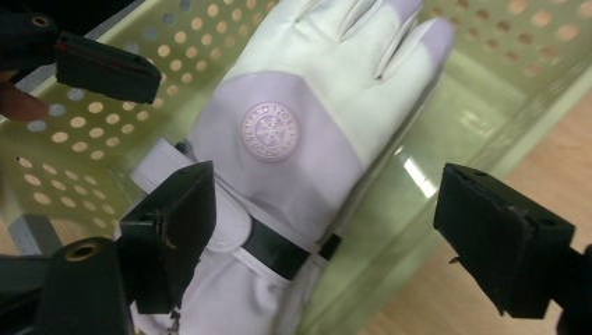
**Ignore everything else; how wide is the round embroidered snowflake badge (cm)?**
Maybe 2.8 centimetres.

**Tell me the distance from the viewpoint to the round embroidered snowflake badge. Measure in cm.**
The round embroidered snowflake badge sits about 15.4 centimetres away.

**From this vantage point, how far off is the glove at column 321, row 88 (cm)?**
It's 16.0 centimetres away.

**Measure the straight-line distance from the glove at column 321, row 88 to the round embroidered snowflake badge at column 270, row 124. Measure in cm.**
About 3.4 centimetres.

